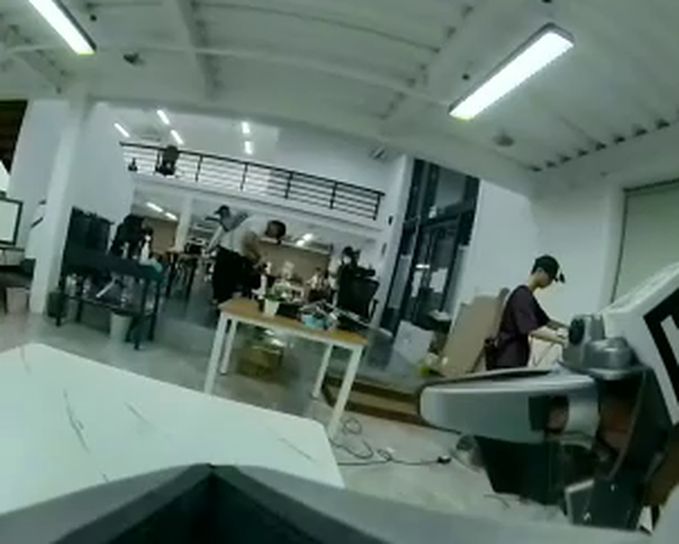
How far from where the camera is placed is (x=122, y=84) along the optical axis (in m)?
2.991

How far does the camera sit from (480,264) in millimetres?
4929

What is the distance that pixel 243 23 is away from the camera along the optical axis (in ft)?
7.675

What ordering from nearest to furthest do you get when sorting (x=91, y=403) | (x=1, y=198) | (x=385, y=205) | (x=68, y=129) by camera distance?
1. (x=91, y=403)
2. (x=1, y=198)
3. (x=68, y=129)
4. (x=385, y=205)

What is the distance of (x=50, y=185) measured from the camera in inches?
111.10

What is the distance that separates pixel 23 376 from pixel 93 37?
3478mm

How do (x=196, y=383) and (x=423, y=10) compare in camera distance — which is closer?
(x=423, y=10)

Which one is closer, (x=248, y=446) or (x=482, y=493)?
(x=248, y=446)

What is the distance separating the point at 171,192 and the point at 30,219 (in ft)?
6.755

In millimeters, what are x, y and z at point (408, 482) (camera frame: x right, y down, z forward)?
(510, 1304, 2045)

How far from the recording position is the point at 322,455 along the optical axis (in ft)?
1.897

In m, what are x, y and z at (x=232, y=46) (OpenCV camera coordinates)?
(-0.788, -2.011, 2.623)

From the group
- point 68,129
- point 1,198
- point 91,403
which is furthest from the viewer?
point 68,129

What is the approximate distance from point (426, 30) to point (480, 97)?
59.6 cm

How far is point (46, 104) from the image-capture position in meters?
3.095

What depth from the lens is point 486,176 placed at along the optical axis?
400.3 centimetres

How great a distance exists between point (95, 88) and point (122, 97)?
37.6 cm

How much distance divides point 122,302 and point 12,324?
116.0 cm

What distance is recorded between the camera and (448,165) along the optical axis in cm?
390.3

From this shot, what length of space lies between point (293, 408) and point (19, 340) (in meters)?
2.463

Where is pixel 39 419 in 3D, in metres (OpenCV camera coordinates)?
(-0.420, 0.221, 0.335)

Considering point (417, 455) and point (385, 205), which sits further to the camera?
point (385, 205)

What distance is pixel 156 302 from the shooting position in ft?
10.380
